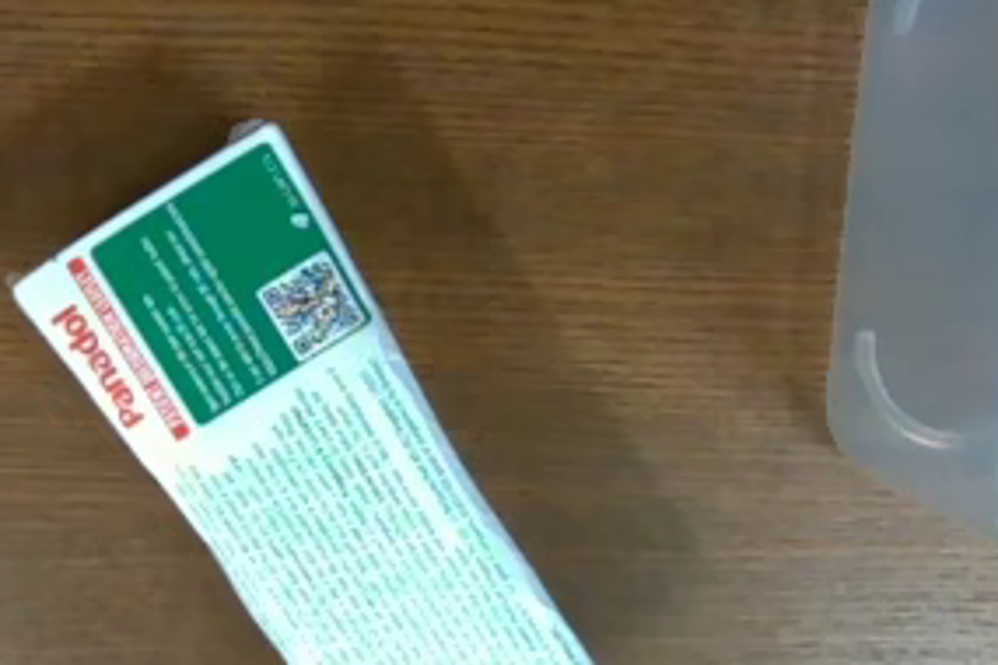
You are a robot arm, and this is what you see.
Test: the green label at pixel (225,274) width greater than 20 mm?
Yes.
